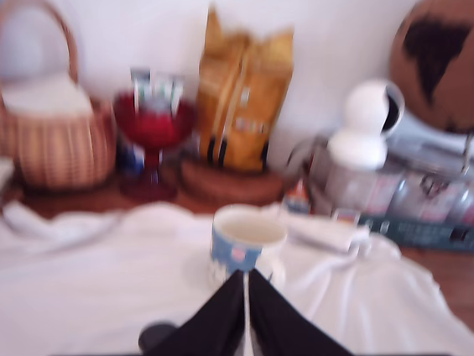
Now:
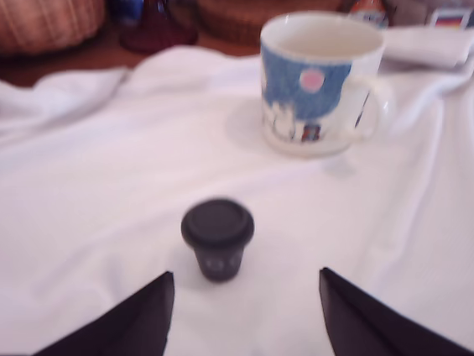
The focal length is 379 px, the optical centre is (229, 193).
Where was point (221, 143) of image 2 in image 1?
[177, 281]
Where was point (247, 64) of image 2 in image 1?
[206, 225]
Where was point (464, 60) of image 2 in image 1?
[347, 249]
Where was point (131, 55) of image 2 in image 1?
[126, 201]
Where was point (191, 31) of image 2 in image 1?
[173, 188]
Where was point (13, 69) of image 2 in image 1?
[36, 198]
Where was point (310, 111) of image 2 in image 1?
[236, 269]
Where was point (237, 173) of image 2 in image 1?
[183, 304]
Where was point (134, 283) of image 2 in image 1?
out of view
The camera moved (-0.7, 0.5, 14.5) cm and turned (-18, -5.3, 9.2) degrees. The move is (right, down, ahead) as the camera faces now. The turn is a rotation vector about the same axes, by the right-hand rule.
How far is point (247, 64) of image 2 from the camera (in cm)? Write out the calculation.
In image 1: (206, 225)
Lens distortion: small
With the camera's turn undone = (206, 225) rotated by (18, 5.3, -9.2) degrees = (237, 105)
Disparity in y = 105 - 64 = 41 px
Pixels from centre = 105 - 193 = -88 px
Depth = (focal length * move down - pixels from centre * move ahead) / disparity = (379 * 0.5 - (-88) * 14.5) / 41 = (189.5 - (-1276)) / 41 = 1465.5 / 41 = 35.7 cm
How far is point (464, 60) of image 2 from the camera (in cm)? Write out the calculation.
In image 1: (347, 249)
Lens distortion: small
With the camera's turn undone = (347, 249) rotated by (18, 5.3, -9.2) degrees = (386, 106)
Disparity in x = 386 - 464 = -78 px
Pixels from centre = 386 - 229 = 157 px
Depth = (focal length * move right - pixels from centre * move ahead) / disparity = (379 * (-0.7) - 157 * 14.5) / (-78) = (-265.3 - 2276.5) / (-78) = -2541.8 / (-78) = 32.6 cm
